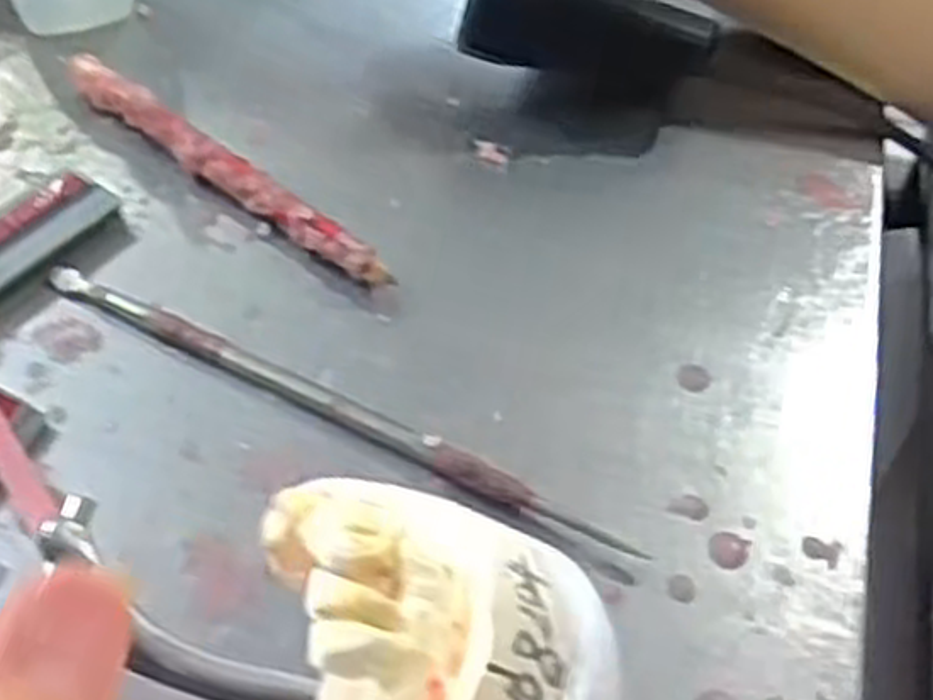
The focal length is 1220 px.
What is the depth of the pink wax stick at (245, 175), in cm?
32.5
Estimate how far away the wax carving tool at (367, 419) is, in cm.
27.5
